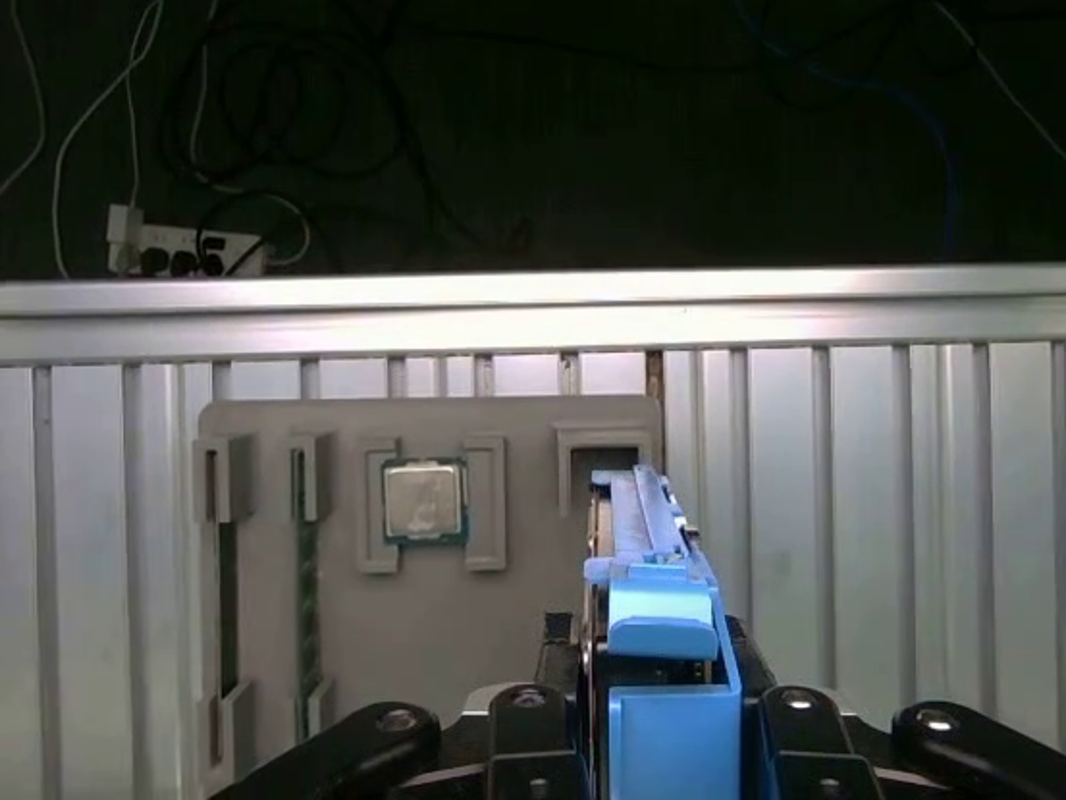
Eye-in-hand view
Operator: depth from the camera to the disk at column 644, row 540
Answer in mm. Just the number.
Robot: 164
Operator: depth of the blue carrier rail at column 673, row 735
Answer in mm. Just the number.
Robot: 115
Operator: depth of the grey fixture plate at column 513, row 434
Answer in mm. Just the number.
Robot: 343
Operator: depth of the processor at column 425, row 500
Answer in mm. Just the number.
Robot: 332
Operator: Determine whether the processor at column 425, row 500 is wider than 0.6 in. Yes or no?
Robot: Yes.
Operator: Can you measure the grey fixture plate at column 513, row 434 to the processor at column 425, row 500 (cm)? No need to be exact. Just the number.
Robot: 5
